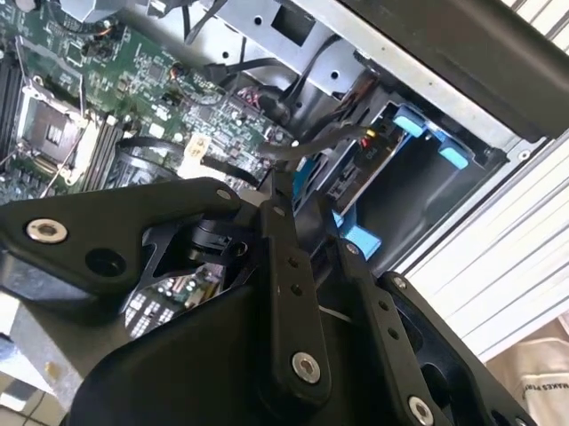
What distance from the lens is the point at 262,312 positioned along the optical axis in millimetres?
78

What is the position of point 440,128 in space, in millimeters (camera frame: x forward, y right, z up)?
(187, 84, 45)

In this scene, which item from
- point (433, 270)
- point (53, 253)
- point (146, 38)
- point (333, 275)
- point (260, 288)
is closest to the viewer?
point (53, 253)

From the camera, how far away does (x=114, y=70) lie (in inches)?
13.06

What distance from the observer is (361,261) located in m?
0.114

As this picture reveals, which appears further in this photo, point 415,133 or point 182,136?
point 182,136

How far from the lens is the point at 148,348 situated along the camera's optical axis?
0.061 m

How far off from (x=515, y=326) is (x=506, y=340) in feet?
0.087

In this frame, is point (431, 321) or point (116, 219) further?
point (431, 321)

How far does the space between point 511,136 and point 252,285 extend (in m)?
0.157

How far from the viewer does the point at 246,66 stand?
296mm

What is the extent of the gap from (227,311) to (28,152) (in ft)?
1.371

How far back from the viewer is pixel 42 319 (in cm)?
6.3

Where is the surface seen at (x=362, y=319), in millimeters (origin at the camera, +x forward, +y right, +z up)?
(85, 19, -26)

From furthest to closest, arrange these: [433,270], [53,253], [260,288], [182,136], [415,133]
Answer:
[433,270], [182,136], [415,133], [260,288], [53,253]

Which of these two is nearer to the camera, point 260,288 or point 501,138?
point 260,288

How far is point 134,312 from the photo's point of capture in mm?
438

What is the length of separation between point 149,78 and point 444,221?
286mm

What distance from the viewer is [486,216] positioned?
373 millimetres

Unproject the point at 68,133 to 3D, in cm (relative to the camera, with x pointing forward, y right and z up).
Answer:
(36.5, -22.5, 8.2)

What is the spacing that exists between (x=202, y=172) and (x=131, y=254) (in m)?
0.297

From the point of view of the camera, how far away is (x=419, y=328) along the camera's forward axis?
10.1cm

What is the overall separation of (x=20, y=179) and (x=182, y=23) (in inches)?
10.46
